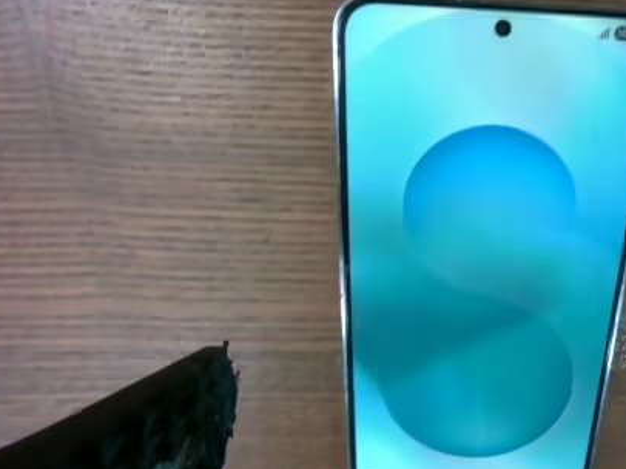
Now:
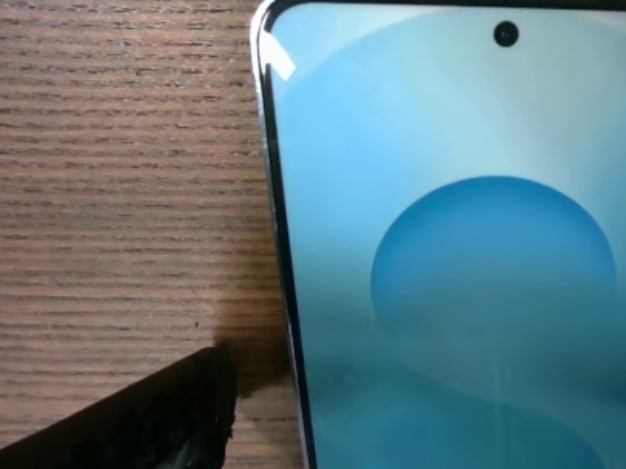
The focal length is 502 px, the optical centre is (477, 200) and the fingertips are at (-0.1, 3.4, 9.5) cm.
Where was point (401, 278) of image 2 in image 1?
[426, 200]
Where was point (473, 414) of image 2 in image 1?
[475, 308]
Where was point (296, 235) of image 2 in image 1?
[353, 167]
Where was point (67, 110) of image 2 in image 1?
[189, 74]
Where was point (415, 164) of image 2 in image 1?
[438, 115]
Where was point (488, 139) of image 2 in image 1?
[488, 99]
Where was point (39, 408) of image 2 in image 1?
[137, 305]
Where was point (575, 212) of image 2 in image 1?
[548, 153]
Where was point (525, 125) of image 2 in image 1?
[514, 90]
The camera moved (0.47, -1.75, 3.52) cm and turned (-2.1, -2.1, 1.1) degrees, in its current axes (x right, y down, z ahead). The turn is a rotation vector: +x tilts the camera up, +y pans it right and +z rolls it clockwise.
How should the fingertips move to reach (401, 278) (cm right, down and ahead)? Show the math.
In image 1: (426, 200)
Lens distortion: small
Without the rotation = (426, 200) rotated by (2.1, 2.1, -1.1) degrees = (444, 182)
Shift in y = 182 - 278 = -96 px
Pixels from centre = 182 - 200 = -18 px
Depth = (focal length × move down - pixels from centre × move ahead) / shift = (502 × (-1.75) - (-18) × 3.52) / (-96) = (-878.5 - (-63.36)) / (-96) = -815.14 / (-96) = 8.5 cm
Right of the camera = (x - centre x) × depth / focal length = (401 - 477) × 8.5 / 502 = -1.3 cm
Down from the camera = (y - centre y) × depth / focal length = (278 - 200) × 8.5 / 502 = 1.3 cm
Offset = (right, down, depth) - fingertips = (-1.3, 1.3, 8.5) - (-0.1, 3.4, 9.5) = (-1.2, -2.1, -1.0) cm
Is that point where the fingertips would close? no
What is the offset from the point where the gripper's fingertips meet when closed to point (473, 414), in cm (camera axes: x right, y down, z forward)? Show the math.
In image 1: (475, 308)
Lens distortion: small
Without the rotation = (475, 308) rotated by (2.1, 2.1, -1.1) degrees = (495, 289)
Shift in y = 289 - 414 = -125 px
Pixels from centre = 289 - 200 = 89 px
Depth = (focal length × move down - pixels from centre × move ahead) / shift = (502 × (-1.75) - 89 × 3.52) / (-125) = (-878.5 - 313.28) / (-125) = -1191.78 / (-125) = 9.5 cm
Right of the camera = (x - centre x) × depth / focal length = (473 - 477) × 9.5 / 502 = -0.1 cm
Down from the camera = (y - centre y) × depth / focal length = (414 - 200) × 9.5 / 502 = 4.0 cm
Offset = (right, down, depth) - fingertips = (-0.1, 4.0, 9.5) - (-0.1, 3.4, 9.5) = (0.0, 0.6, 0.0) cm
Is that point where the fingertips would close? yes
